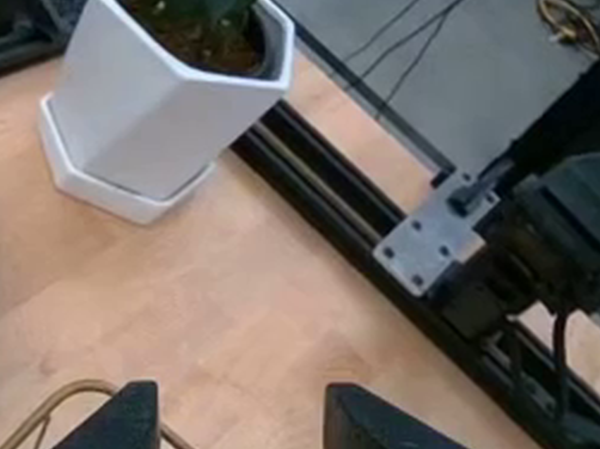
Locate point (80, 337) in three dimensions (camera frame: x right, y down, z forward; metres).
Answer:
(-0.133, 0.068, 0.451)

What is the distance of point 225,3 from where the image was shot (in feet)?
1.516

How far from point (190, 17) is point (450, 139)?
2.184 metres

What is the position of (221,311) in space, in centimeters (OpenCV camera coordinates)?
(-5.5, 5.9, 52.3)

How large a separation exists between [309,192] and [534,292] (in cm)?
18.1

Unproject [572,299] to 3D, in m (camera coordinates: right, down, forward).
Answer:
(0.188, 0.055, 0.581)

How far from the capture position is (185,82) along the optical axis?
0.435 metres

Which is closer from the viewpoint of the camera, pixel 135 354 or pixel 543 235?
pixel 135 354

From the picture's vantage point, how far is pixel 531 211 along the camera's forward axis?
1.825 feet

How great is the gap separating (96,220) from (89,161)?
4.3 cm

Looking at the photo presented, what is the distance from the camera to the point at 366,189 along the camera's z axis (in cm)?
66.5

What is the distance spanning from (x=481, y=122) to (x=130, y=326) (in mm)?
2409

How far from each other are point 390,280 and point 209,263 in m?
0.150

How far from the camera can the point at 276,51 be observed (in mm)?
506

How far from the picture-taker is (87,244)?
1.633 ft

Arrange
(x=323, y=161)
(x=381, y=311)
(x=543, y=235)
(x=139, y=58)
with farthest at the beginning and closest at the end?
(x=323, y=161) → (x=381, y=311) → (x=543, y=235) → (x=139, y=58)

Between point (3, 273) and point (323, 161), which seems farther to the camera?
point (323, 161)

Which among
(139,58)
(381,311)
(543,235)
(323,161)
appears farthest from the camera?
(323,161)

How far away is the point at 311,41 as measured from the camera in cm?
254.7

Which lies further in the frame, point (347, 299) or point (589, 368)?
point (589, 368)

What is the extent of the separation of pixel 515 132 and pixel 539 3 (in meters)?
1.053

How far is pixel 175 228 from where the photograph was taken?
0.550 m

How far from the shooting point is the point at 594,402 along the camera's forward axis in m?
0.641
